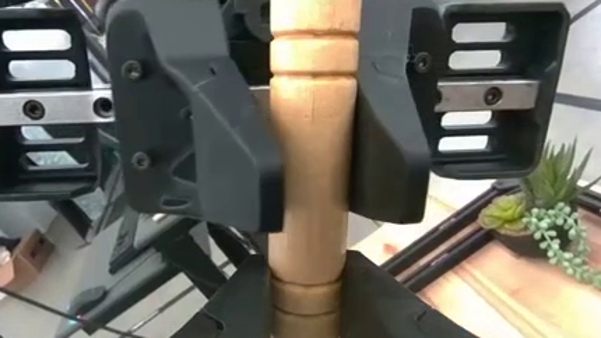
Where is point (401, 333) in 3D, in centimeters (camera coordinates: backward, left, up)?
(-6.8, -1.5, -2.5)

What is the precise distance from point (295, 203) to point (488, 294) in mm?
576

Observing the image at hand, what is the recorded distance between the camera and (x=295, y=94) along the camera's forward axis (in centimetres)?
8.6

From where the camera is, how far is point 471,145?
0.17 metres

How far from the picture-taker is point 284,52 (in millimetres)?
85

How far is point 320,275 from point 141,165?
63mm

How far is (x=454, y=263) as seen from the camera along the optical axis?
26.00 inches

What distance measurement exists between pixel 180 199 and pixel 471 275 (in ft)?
1.92

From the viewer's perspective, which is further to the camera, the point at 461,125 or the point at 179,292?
the point at 179,292

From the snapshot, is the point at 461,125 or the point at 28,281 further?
the point at 28,281

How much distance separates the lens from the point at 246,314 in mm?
70

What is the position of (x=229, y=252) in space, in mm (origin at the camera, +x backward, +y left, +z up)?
(-1572, 252, -295)

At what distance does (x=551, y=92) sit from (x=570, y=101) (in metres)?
2.54

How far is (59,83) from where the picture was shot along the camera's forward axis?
136mm

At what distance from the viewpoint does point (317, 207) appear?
91 millimetres

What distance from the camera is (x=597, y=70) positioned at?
96.15 inches

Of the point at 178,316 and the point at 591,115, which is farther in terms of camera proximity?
the point at 178,316

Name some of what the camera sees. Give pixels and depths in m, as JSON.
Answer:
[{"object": "small leafy plant", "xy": [547, 207], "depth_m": 0.556}]
